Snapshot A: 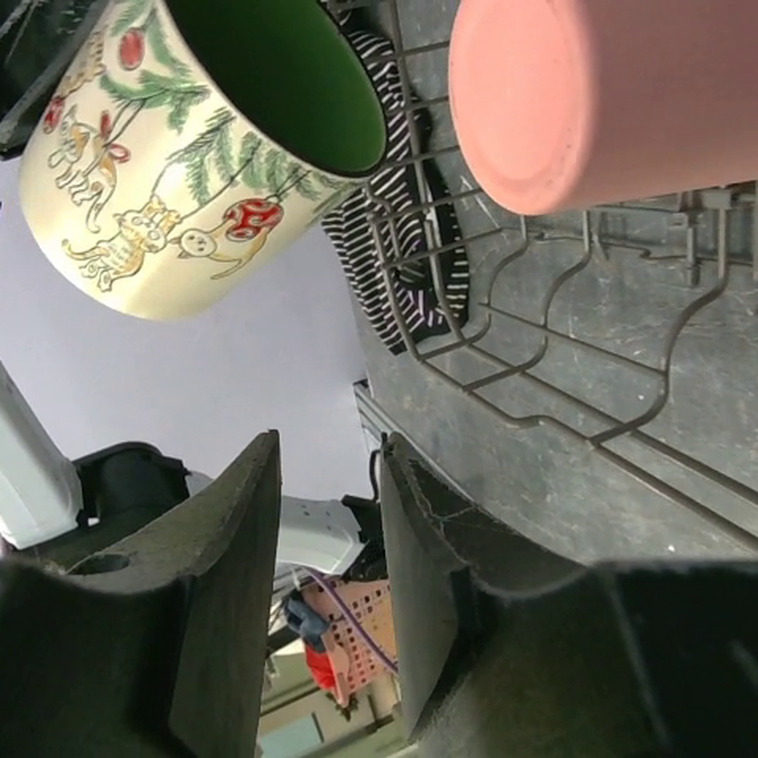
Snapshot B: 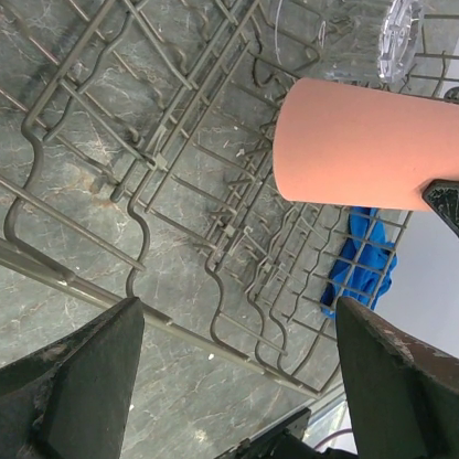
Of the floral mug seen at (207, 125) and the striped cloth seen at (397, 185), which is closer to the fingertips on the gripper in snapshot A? floral mug
